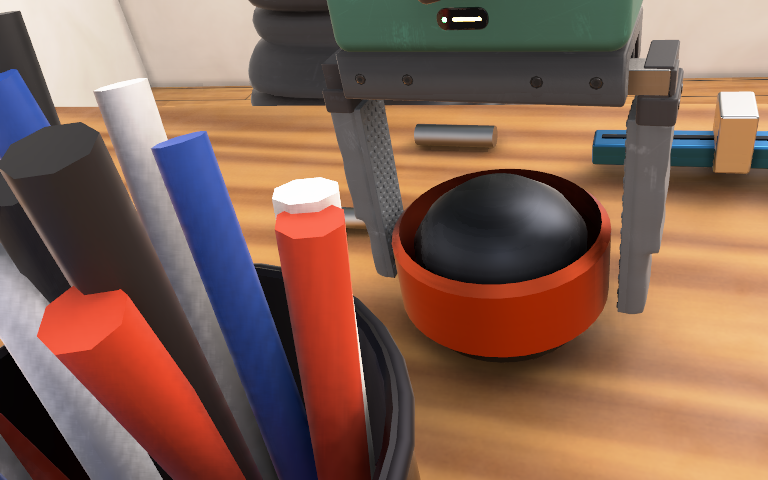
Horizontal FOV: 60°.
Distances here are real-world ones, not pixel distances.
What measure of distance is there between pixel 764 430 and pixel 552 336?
90mm

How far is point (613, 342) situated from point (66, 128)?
28.5 centimetres

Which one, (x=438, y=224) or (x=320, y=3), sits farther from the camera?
(x=320, y=3)

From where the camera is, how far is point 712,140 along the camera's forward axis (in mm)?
401

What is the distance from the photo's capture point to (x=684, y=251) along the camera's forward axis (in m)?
0.362

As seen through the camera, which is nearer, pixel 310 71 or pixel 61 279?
pixel 61 279

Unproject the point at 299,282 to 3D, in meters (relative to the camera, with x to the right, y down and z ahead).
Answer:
(-0.014, 0.007, 0.109)

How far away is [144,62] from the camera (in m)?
2.956

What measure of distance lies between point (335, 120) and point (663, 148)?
0.452 feet

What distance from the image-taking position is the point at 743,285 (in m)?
0.334

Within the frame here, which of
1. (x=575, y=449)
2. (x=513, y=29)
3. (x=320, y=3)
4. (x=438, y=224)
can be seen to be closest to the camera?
(x=513, y=29)

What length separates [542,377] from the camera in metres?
0.307

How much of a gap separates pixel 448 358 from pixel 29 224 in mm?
241

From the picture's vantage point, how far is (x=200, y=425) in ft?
0.351

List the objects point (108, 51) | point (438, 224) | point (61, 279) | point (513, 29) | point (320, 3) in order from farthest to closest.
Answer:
point (108, 51) → point (320, 3) → point (438, 224) → point (513, 29) → point (61, 279)

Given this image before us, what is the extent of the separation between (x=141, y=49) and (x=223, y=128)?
2603 mm

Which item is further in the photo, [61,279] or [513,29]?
[513,29]

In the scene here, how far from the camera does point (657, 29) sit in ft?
7.128

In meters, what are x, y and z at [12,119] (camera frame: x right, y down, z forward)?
(-0.072, -0.023, 0.129)

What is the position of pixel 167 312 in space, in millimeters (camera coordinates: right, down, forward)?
(-31, 10, 96)

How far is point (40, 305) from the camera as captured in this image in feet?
0.395

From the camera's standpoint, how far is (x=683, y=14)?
2.120 metres

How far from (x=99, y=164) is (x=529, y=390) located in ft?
0.840
